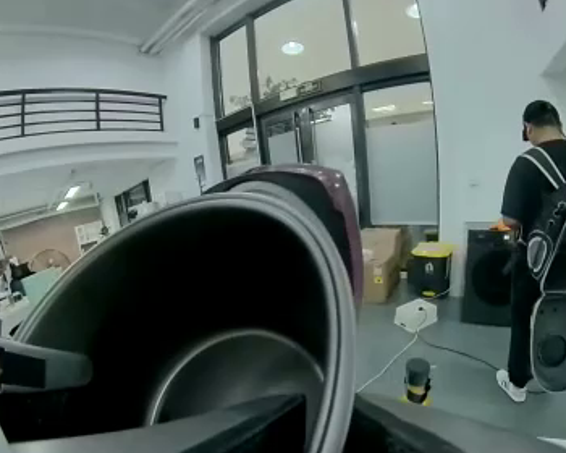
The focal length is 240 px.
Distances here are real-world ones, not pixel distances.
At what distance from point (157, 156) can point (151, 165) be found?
2.422ft

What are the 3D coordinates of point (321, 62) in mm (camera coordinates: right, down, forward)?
(449, -2298, 3163)

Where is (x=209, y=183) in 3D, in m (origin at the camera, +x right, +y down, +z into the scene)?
(-1.255, -0.741, 4.241)

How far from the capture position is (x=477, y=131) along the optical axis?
1.99m

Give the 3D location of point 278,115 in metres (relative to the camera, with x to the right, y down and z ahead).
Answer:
(-0.091, -1.678, 3.680)

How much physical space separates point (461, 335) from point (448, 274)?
807 mm

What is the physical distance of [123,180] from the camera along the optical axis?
536.5 cm

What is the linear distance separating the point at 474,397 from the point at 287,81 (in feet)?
13.85

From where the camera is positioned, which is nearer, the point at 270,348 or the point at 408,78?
the point at 270,348

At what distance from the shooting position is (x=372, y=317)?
2038 millimetres

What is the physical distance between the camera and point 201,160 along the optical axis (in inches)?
169.04

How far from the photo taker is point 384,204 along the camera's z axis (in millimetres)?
2963

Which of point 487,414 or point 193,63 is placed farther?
point 193,63

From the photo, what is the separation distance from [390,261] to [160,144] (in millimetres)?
4422

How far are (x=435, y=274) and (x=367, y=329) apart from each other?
0.95 meters

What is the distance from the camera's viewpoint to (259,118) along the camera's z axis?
3.87 metres

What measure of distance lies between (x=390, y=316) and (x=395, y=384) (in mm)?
863

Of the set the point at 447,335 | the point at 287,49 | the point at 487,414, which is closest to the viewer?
the point at 487,414

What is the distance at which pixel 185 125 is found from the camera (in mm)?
4447

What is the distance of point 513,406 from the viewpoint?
0.75 m

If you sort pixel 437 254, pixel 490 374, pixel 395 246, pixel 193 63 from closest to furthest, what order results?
1. pixel 490 374
2. pixel 437 254
3. pixel 395 246
4. pixel 193 63

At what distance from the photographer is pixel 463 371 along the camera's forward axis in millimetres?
1145

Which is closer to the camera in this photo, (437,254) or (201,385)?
(201,385)
